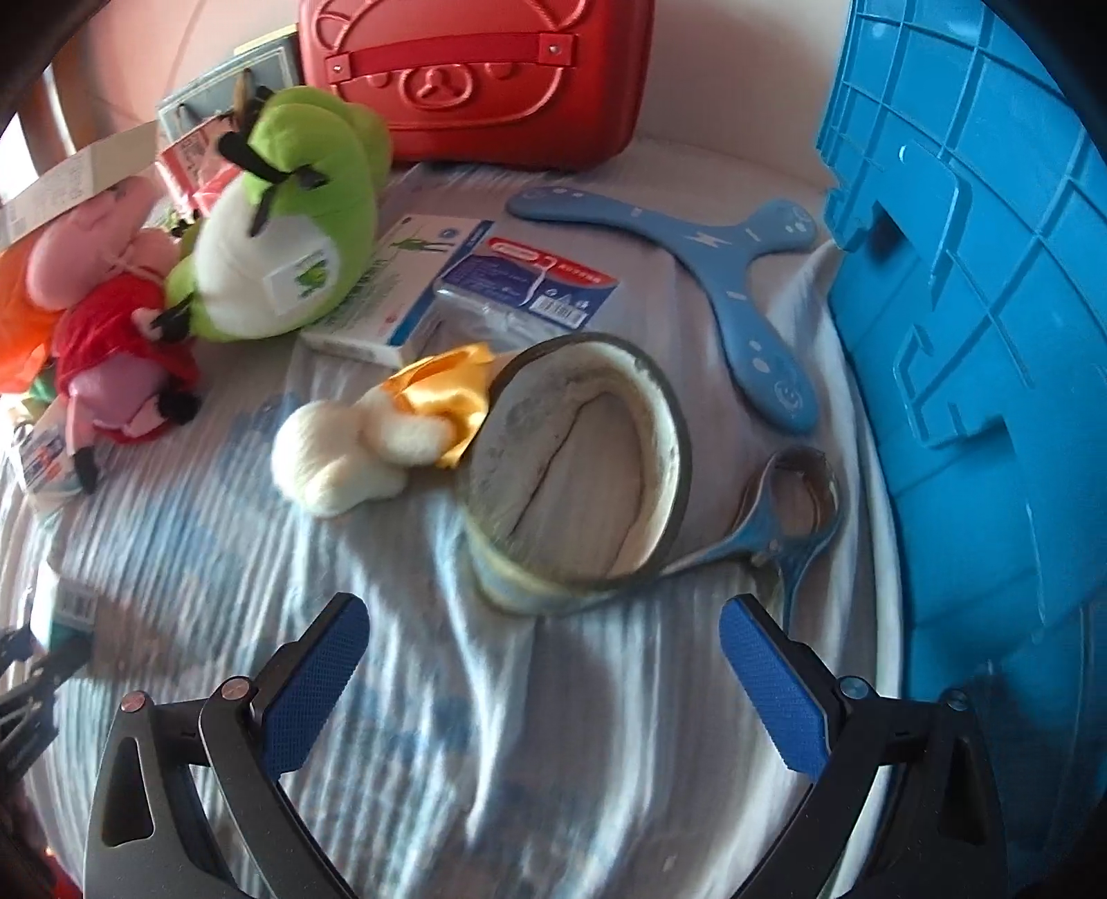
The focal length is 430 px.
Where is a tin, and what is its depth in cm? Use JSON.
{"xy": [582, 471], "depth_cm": 16.2}
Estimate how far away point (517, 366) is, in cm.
14.5
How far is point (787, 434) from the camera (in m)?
0.172
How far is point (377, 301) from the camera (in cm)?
18.9
